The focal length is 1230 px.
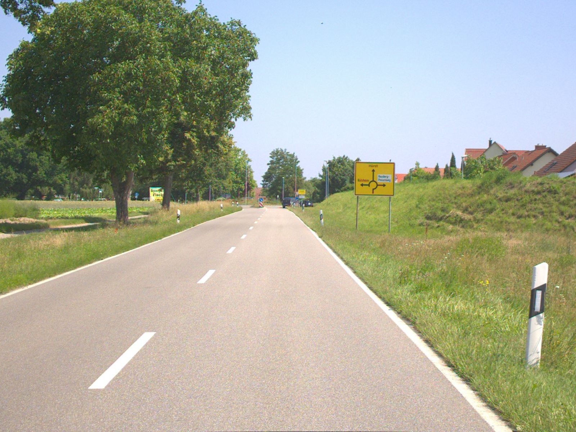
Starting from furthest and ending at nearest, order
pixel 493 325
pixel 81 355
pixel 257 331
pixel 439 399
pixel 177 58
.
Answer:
pixel 177 58, pixel 257 331, pixel 493 325, pixel 81 355, pixel 439 399

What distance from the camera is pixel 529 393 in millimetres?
8864

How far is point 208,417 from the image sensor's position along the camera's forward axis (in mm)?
8465

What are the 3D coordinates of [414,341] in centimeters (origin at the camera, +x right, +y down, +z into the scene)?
(136, 135, 1329)

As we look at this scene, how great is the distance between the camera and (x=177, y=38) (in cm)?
5627

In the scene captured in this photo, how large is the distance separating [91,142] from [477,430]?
2075 inches

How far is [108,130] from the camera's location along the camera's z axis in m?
60.5

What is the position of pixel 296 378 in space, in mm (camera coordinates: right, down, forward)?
(71, 1353, 10371)

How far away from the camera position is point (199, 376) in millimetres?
10402

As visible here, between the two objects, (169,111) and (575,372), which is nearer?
(575,372)

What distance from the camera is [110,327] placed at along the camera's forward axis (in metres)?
14.3

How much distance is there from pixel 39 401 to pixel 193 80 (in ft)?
155

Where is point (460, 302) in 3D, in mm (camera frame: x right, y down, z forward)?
(2155, 1079, 15358)

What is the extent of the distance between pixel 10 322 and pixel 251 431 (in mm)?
7621

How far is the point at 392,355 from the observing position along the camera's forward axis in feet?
39.7

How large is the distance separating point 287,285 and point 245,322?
6.02 metres

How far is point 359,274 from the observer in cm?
2518

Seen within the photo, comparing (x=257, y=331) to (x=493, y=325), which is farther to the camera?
(x=257, y=331)

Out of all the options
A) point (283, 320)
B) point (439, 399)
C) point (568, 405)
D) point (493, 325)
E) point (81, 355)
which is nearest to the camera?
point (568, 405)

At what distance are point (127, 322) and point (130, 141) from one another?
135 ft

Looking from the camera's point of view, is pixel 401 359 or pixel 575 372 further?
pixel 401 359

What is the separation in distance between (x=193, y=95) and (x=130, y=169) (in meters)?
5.34

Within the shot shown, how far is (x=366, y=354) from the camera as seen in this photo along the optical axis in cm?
1216
